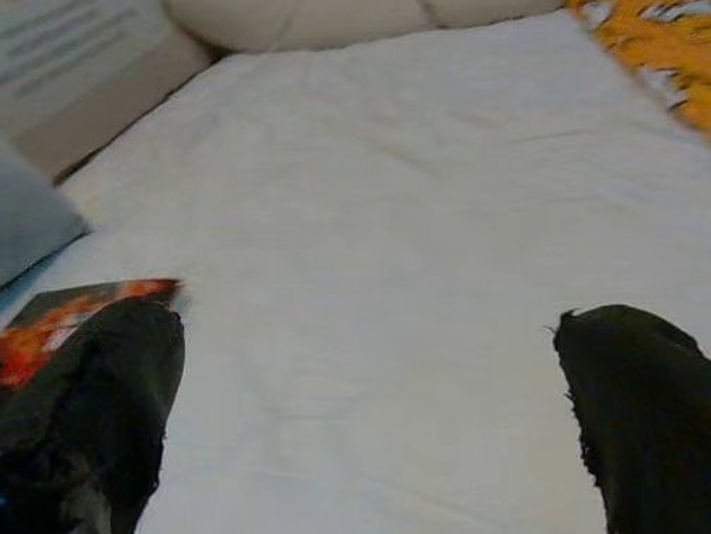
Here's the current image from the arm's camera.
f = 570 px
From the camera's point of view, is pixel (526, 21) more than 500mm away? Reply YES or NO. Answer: YES
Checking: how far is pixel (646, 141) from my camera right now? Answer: Roughly 589mm
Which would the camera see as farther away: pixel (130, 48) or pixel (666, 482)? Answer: Pixel (130, 48)
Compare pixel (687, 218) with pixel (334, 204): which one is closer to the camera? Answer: Pixel (687, 218)
